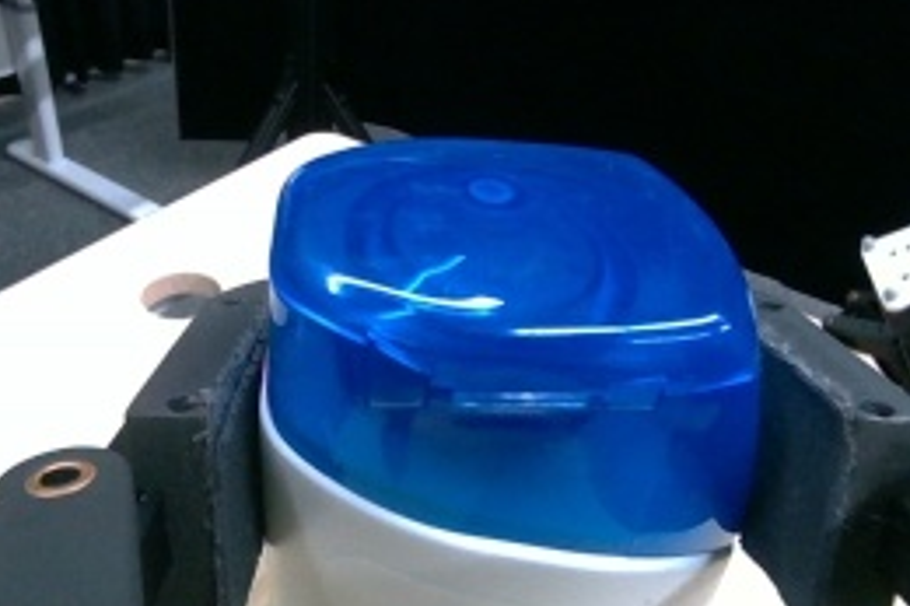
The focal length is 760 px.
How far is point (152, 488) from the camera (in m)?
0.071
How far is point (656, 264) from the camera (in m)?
0.077
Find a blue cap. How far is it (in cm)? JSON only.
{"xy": [512, 345], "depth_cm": 6.7}
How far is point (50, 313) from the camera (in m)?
0.447
